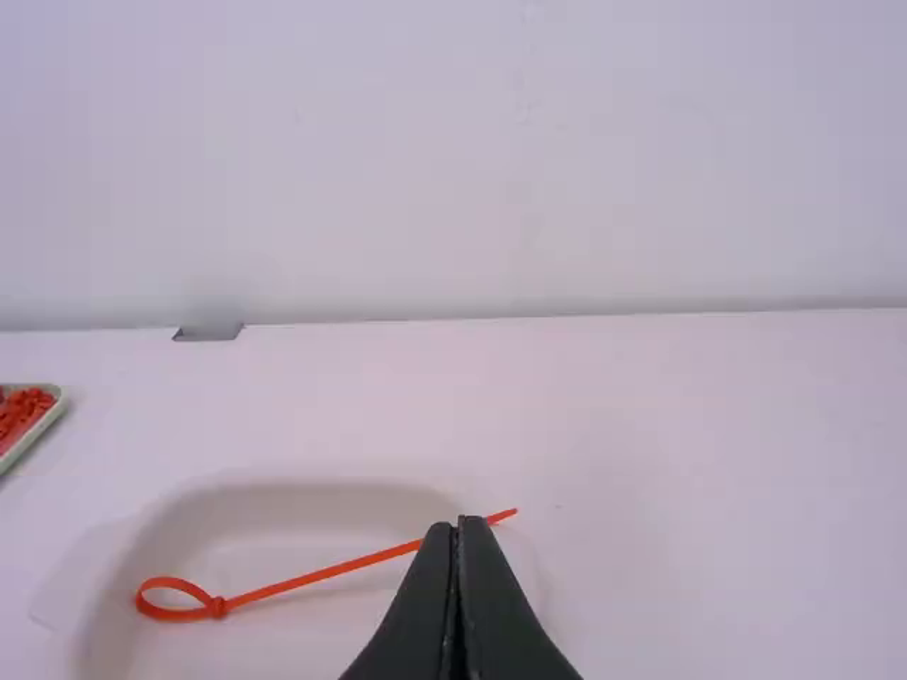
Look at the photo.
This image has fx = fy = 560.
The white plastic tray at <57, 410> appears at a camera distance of 17.3 inches.
